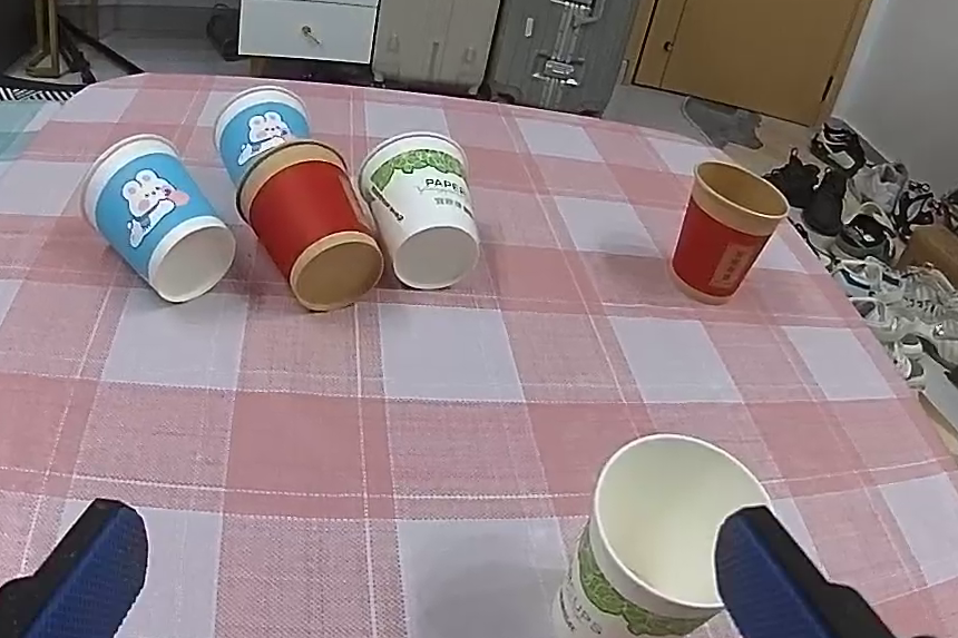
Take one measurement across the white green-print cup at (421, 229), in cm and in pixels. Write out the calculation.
Actual span ≈ 10.5 cm
Endpoints: (406, 134), (431, 291)
Apparent span = √((431 - 406)² + (291 - 134)²) = 159 px
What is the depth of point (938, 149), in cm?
201.7
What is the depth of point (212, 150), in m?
0.529
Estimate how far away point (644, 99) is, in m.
2.301
